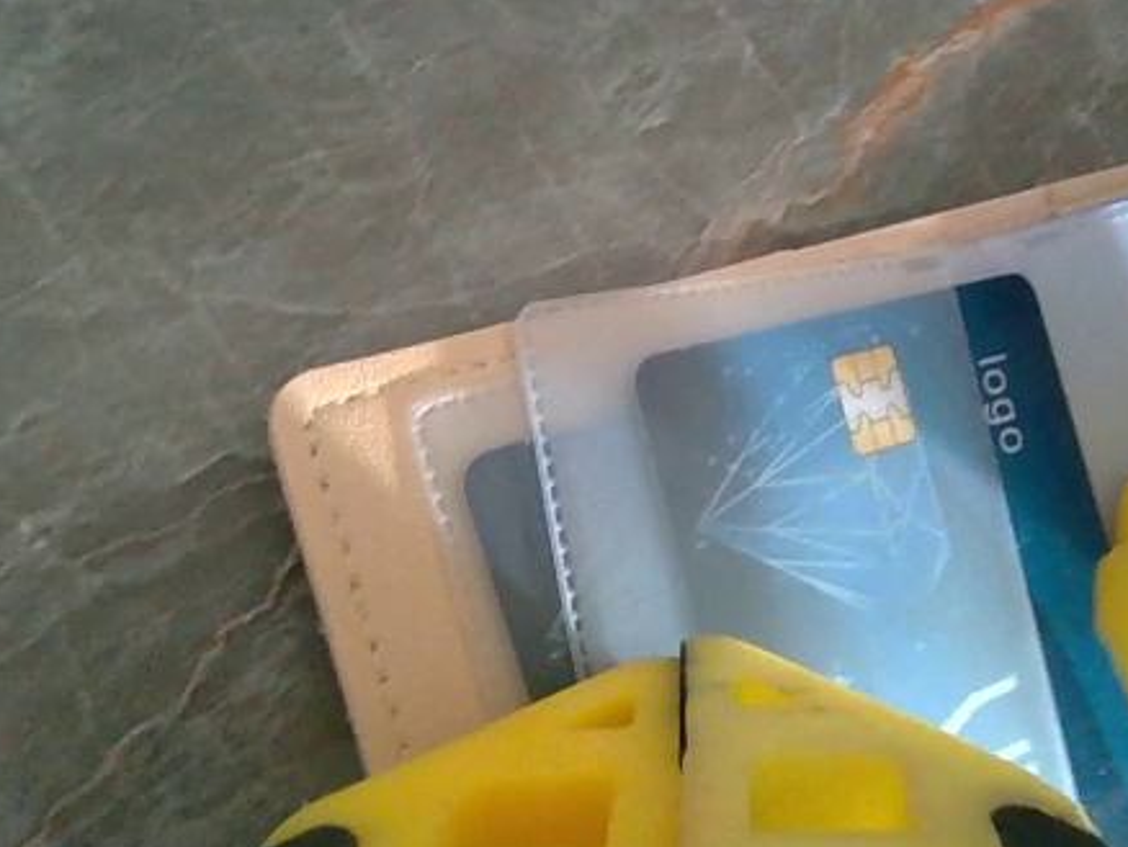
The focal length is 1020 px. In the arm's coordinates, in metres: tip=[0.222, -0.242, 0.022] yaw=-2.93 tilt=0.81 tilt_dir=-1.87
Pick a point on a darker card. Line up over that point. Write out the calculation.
Darker card: at (493, 523)
Where the gripper would land: (649, 685)
Error right in the image ≈ -0.017 m
Error up in the image ≈ 0.016 m
Image right, in the arm's axes = (cos(yaw), sin(yaw)) = (cos(-2.93), sin(-2.93)) = (-0.978, -0.210)
Image up, in the arm's axes = (-sin(yaw), cos(yaw)) = (0.210, -0.978)
Move = error right × image right + error up × image up = -0.017 × (-0.978, -0.210) + 0.016 × (0.210, -0.978) = (0.020, -0.012) m
New position = tip + move = (0.222, -0.242) + (0.020, -0.012) = (0.242, -0.254) m
Distance to move = √(0.020² + (-0.012)²) = 0.023 m
Lined up already (within 0.02 m)? 0.023 ≥ 0.02, so no
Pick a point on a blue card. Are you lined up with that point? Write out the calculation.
Blue card: at (871, 493)
Where the gripper would land: (649, 685)
Error right in the image ≈ 0.023 m
Error up in the image ≈ 0.020 m
Image right, in the arm's axes = (cos(yaw), sin(yaw)) = (cos(-2.93), sin(-2.93)) = (-0.978, -0.210)
Image up, in the arm's axes = (-sin(yaw), cos(yaw)) = (0.210, -0.978)
Move = error right × image right + error up × image up = 0.023 × (-0.978, -0.210) + 0.020 × (0.210, -0.978) = (-0.018, -0.024) m
New position = tip + move = (0.222, -0.242) + (-0.018, -0.024) = (0.204, -0.266) m
Distance to move = √((-0.018)² + (-0.024)²) = 0.030 m
Lined up (within 0.02 m)? 0.030 ≥ 0.02, so no
